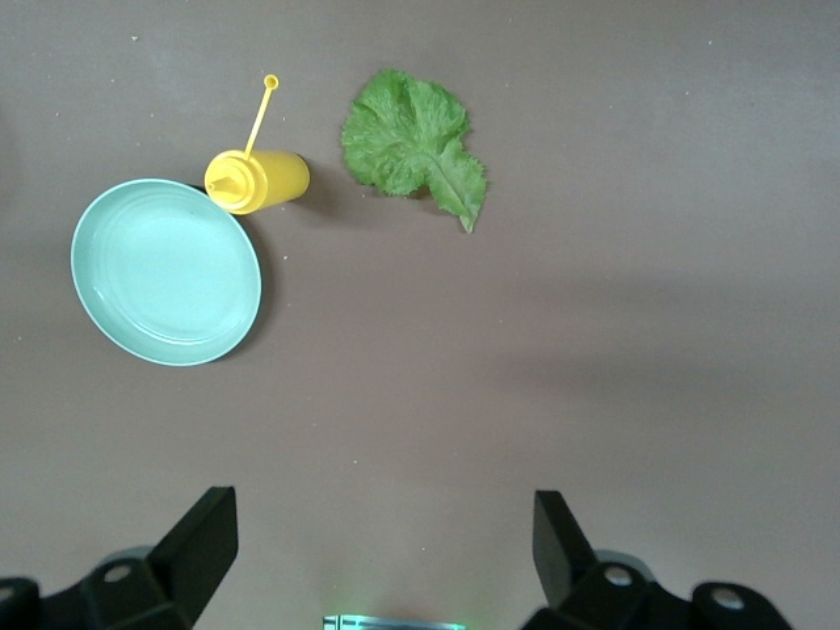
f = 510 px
Q1. If the end effector should aim straight at the lettuce, what in-plane move is needed? Tell me briefly.
A1. It needs 0.5 cm to the right and 18.8 cm up.

Q2. What is the projected distance from the fingertips to the lettuce along the approach direction? Tell me briefly.
A2. Approximately 35.7 cm.

